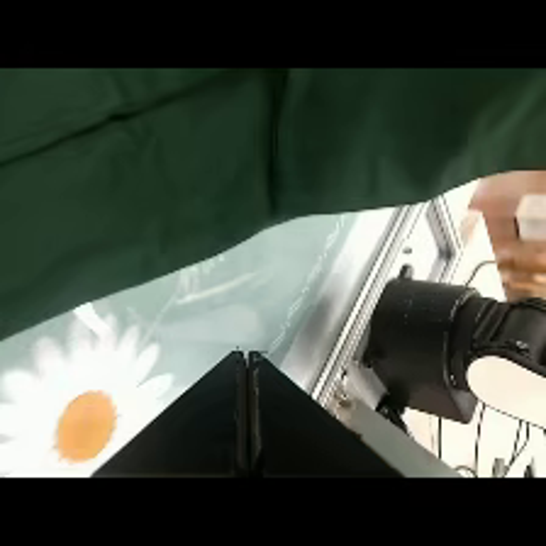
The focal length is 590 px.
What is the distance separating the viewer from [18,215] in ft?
0.90

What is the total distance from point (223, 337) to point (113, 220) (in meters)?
0.12

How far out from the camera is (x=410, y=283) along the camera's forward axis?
1.770 ft

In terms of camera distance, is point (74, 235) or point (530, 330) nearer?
point (74, 235)

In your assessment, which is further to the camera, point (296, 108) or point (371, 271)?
point (371, 271)

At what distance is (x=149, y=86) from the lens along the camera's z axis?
325mm

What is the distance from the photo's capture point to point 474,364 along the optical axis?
45.2cm

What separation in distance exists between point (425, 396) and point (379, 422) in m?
0.06

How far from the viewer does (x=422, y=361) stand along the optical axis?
0.50m

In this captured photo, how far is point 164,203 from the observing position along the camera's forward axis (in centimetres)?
33.8

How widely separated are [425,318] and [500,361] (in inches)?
3.22

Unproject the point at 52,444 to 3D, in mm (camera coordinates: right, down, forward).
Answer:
(-103, 83, 300)

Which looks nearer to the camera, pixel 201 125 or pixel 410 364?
pixel 201 125

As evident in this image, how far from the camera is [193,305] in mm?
369

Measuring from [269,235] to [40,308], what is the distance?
18.4 cm

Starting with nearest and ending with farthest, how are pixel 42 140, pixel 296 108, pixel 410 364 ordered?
pixel 42 140 < pixel 296 108 < pixel 410 364

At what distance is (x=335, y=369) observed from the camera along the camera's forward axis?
1.639 ft

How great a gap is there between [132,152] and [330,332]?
251 millimetres

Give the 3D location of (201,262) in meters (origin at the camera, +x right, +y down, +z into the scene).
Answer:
(-0.034, -0.013, 0.370)

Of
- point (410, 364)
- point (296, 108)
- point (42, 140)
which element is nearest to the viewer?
point (42, 140)

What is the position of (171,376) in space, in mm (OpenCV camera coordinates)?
(-51, 58, 360)

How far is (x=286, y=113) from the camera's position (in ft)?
1.20

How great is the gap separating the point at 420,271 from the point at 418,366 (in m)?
0.16
